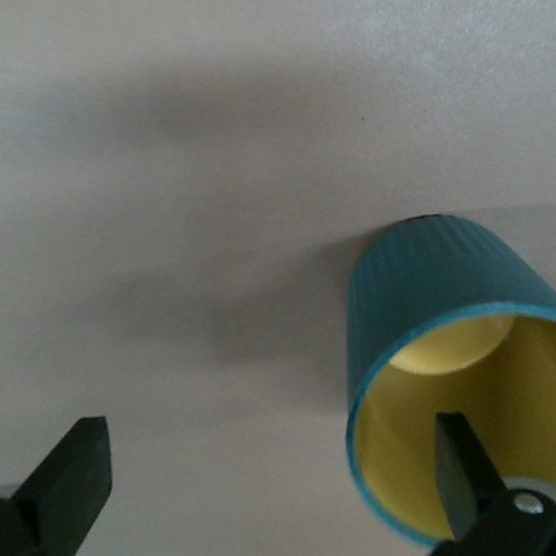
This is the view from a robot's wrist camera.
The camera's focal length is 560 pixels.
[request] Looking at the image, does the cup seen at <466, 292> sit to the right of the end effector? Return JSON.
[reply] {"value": true}
